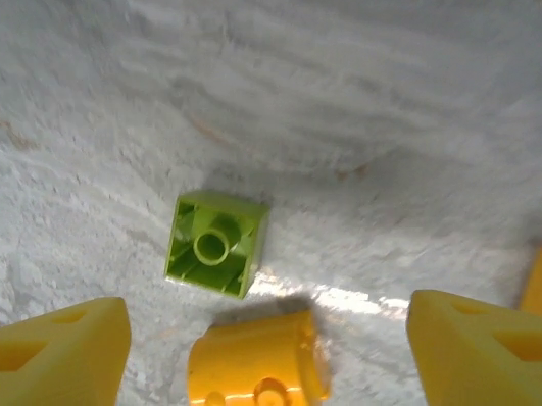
> Does a move to the right take the gripper toward the lime green square brick at column 216, row 243? Return a boolean.
false
> Quick check: is the orange-yellow brick at column 252, row 370 within 30 millimeters of the fingertips on the gripper, as the crow flies? Return a boolean.
false
> Compared to the lime green square brick at column 216, row 243, which way vertically is the orange-yellow brick at column 252, row 370 in the image, down or up?
down
